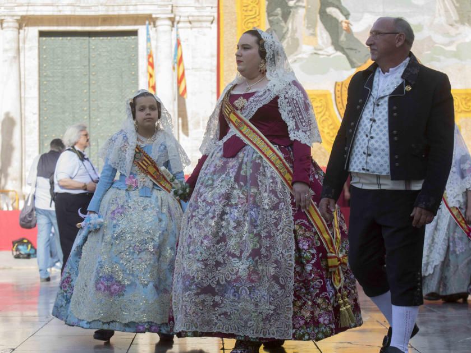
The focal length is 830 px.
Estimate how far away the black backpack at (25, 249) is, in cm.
1089.8
